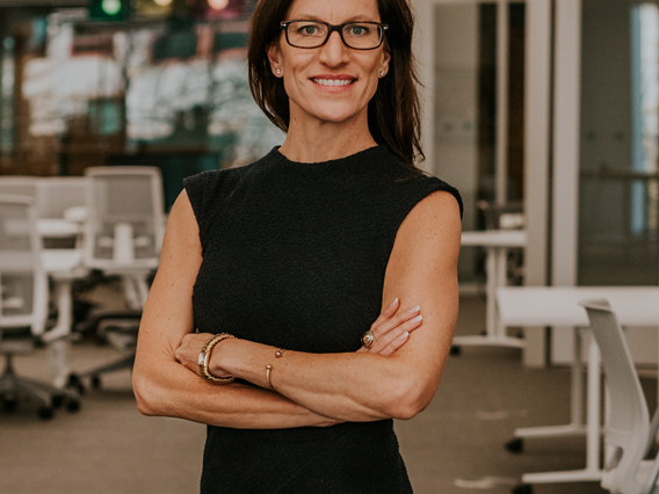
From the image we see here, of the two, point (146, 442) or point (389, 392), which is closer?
point (389, 392)

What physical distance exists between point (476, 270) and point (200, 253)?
968 centimetres

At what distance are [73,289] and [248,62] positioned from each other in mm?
7355

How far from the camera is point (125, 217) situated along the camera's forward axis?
24.7ft

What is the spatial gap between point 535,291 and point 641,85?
284 centimetres

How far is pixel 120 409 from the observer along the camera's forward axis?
6.47m

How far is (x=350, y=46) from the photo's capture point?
153 cm

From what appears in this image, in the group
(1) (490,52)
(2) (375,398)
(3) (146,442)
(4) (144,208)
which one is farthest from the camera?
(1) (490,52)

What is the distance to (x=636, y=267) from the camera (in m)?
7.72

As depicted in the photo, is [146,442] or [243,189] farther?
[146,442]

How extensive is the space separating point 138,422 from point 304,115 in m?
4.80

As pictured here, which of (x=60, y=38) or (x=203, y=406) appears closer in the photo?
(x=203, y=406)

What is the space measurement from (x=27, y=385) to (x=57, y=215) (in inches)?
145

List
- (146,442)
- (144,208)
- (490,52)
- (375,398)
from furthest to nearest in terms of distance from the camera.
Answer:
(490,52) > (144,208) > (146,442) > (375,398)

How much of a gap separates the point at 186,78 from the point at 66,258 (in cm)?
602

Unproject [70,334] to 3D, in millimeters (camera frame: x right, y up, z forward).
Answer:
(-1500, -507, 6635)

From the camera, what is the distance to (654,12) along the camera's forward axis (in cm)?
758

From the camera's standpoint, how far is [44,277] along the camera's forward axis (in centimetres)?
609

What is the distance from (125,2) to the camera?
1247 cm

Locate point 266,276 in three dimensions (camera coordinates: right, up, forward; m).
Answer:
(-0.08, -0.04, 1.52)

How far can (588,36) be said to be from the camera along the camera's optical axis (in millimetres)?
7628

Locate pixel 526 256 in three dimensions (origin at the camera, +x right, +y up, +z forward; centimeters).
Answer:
(133, -7, 780)

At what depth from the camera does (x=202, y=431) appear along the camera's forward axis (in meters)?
5.85
